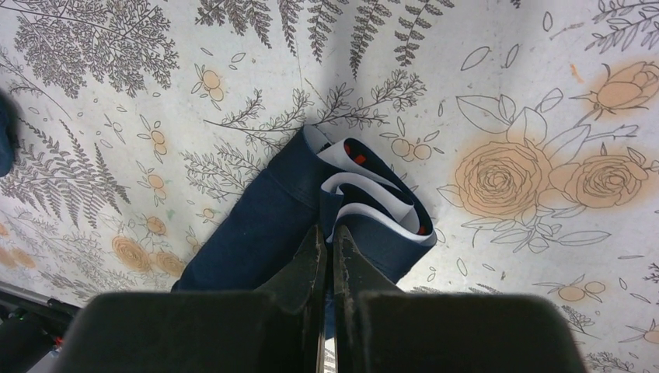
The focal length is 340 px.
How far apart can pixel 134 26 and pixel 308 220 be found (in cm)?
13.7

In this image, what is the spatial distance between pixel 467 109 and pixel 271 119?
0.096 m

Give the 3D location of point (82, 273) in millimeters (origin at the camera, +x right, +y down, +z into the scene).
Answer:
(-251, 84, 334)

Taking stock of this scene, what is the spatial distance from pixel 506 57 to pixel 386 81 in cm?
4.8

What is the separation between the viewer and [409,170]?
0.168 metres

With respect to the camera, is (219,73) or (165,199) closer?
(219,73)

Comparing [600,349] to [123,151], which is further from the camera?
[123,151]

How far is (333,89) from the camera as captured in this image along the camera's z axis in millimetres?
159

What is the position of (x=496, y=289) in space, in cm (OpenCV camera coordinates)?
(9.2, 5.6, 18.8)

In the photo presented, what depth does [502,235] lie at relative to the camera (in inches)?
6.70

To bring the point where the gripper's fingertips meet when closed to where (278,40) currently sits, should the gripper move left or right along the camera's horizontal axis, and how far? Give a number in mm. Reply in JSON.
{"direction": "left", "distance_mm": 24}

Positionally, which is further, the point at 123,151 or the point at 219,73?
the point at 123,151

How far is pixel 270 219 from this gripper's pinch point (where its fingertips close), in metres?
0.041

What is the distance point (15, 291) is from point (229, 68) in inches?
18.12

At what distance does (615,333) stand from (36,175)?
41.5 cm

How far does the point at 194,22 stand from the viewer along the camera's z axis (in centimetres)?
16.3

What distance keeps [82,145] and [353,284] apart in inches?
9.59

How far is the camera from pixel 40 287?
15.10 inches

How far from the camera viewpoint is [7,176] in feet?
0.938

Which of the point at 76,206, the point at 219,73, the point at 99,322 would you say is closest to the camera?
the point at 99,322

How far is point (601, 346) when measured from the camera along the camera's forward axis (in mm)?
186

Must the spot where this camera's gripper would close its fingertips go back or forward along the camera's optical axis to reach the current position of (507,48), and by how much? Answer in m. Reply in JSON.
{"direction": "back", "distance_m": 0.020}

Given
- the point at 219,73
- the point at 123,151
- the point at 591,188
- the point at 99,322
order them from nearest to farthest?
the point at 99,322 → the point at 591,188 → the point at 219,73 → the point at 123,151

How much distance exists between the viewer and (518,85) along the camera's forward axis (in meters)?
0.134

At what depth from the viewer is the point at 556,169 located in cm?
14.6

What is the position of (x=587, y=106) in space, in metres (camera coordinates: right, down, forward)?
(0.100, -0.033, 0.131)

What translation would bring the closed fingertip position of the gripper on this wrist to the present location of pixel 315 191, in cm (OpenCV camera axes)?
(-0.7, -1.8, 1.4)
